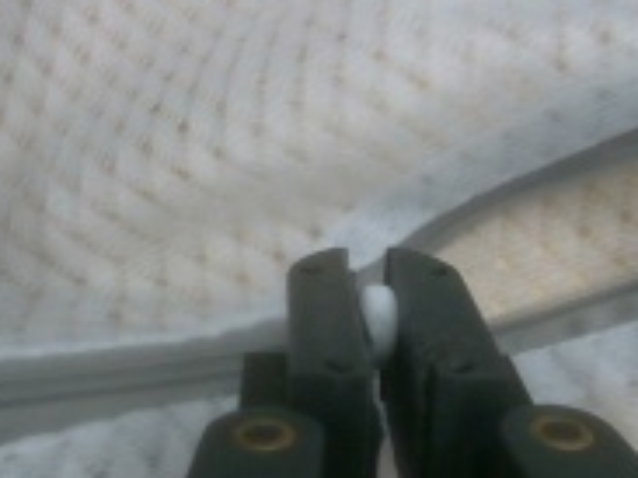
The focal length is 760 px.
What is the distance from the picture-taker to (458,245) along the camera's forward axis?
0.113 meters

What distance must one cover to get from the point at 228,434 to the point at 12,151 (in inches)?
3.51

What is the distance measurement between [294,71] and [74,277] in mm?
52

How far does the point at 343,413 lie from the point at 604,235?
2.29 inches

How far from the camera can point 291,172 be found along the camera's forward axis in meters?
0.112

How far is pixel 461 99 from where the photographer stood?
115 mm

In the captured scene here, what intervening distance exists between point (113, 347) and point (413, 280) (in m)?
0.041

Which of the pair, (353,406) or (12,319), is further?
(12,319)

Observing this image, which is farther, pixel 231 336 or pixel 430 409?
pixel 231 336

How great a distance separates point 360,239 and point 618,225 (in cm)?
3.8

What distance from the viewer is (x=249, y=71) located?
0.137m

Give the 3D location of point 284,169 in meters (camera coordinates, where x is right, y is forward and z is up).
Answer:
(-0.005, 0.112, 0.010)

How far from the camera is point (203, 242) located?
110 mm

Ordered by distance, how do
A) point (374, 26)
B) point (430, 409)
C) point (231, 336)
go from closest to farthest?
point (430, 409) → point (231, 336) → point (374, 26)

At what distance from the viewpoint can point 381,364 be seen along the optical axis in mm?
89

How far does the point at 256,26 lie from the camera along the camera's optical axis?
0.141 m

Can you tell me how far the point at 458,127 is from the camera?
0.374ft

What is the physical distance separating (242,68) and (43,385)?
0.068m

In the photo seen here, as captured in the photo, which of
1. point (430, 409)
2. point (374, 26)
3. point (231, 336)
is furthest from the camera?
point (374, 26)

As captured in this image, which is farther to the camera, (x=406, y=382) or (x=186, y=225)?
(x=186, y=225)

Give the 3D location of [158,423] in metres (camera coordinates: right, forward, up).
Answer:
(-0.021, 0.098, -0.024)

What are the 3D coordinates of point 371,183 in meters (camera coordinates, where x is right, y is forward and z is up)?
(0.008, 0.113, 0.008)

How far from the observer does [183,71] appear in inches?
5.47
